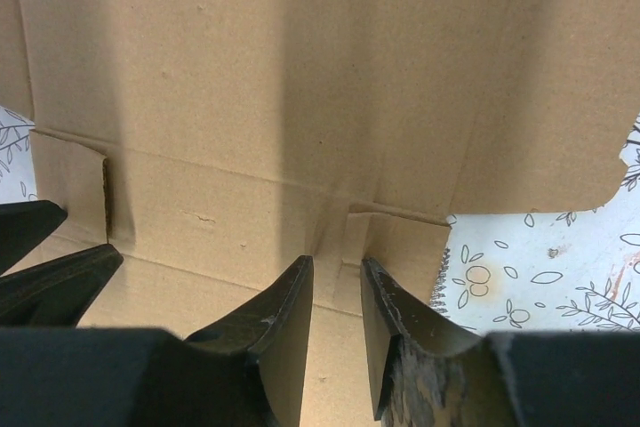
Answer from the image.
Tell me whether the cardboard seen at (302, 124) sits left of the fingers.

Yep

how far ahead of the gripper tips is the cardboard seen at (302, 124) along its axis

32mm or so.

